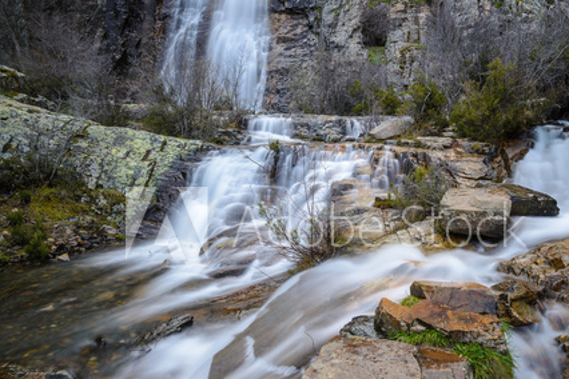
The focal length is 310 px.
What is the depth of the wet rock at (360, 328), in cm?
295.1
